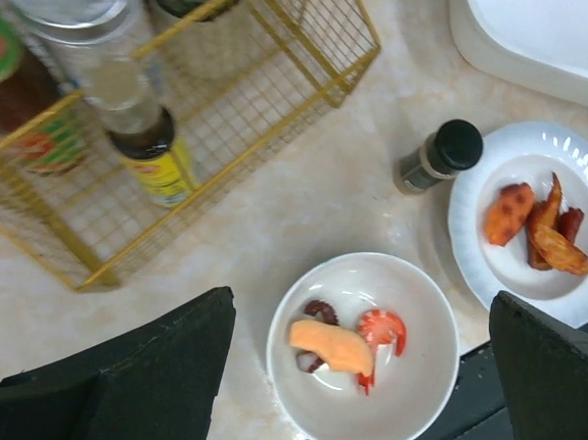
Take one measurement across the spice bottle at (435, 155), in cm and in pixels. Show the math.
Real span ≈ 3.6 cm
Endpoints: (424, 142), (453, 176)
Apparent span = √((453 - 424)² + (176 - 142)²) = 45 px
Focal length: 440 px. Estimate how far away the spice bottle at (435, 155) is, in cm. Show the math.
Distance = focal length × real span / apparent span = 440 × 3.6 / 45 = 35.2 cm
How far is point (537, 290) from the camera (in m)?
0.446
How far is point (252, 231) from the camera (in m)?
0.395
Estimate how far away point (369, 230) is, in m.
0.425
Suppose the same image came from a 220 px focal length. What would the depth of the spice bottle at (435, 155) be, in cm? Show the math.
Distance = focal length × real span / apparent span = 220 × 3.6 / 45 = 17.6 cm
